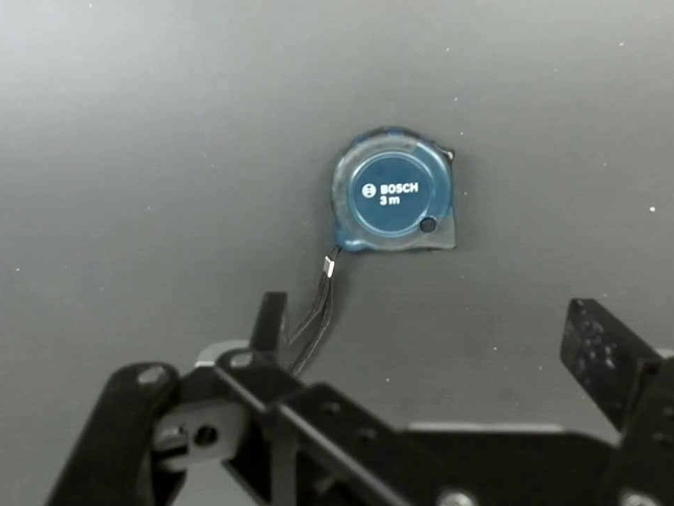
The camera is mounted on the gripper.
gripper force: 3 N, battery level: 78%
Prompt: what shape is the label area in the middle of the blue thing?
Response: round, like a circle

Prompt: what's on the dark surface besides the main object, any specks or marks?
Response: small scattered white specks

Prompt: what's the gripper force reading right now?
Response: the gripper force is 3 N.

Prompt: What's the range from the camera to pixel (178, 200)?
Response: 28.9 cm or so.

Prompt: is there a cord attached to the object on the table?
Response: yes, a dark wrist cord hangs off its lower left corner.

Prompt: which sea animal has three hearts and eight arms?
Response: an octopus

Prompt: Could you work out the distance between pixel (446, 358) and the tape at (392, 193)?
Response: Approximately 11.3 cm.

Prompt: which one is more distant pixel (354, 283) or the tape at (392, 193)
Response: It's pixel (354, 283).

